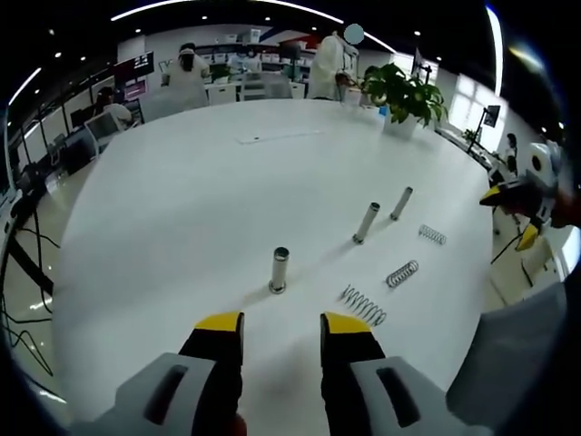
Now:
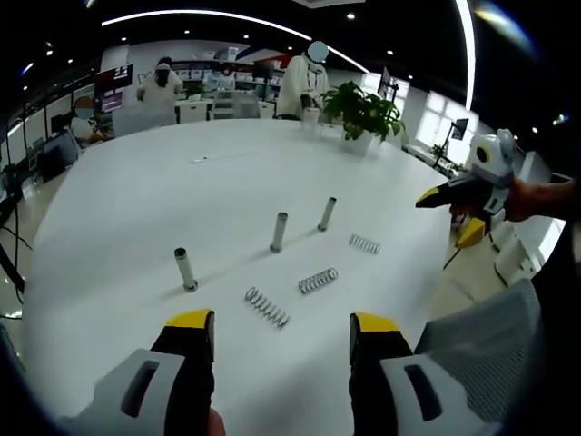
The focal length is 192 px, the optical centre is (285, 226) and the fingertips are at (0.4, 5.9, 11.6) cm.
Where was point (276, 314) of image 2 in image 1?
[372, 311]
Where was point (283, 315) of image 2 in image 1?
[379, 312]
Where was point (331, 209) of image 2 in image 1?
[407, 198]
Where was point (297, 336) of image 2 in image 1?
[392, 332]
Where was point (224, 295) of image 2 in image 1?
[316, 295]
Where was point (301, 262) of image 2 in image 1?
[384, 255]
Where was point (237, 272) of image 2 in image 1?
[326, 268]
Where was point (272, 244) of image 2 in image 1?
[357, 235]
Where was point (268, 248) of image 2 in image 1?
[350, 239]
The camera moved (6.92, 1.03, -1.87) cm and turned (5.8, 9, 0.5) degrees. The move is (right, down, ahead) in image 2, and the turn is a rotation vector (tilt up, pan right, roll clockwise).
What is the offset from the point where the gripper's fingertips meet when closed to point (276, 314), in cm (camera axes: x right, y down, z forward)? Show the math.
Same point in image 1: (372, 311)
Lens distortion: too large to triangulate
Depth by eye ~ 18.6 cm
Right of the camera ~ -1.0 cm
Down from the camera ~ 9.2 cm
Offset = (right, down, depth) - fingertips = (-1.0, 9.2, 18.6) - (0.4, 5.9, 11.6) = (-1.4, 3.3, 7.0) cm
If I closed now, would that point be between the fingertips? no
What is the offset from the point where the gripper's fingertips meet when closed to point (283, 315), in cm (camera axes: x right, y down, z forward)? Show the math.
Same point in image 1: (379, 312)
Lens distortion: too large to triangulate
Depth by eye ~ 18.6 cm
Right of the camera ~ -0.2 cm
Down from the camera ~ 9.3 cm
Offset = (right, down, depth) - fingertips = (-0.2, 9.3, 18.6) - (0.4, 5.9, 11.6) = (-0.6, 3.4, 7.0) cm
If I closed now, would that point be between the fingertips? no
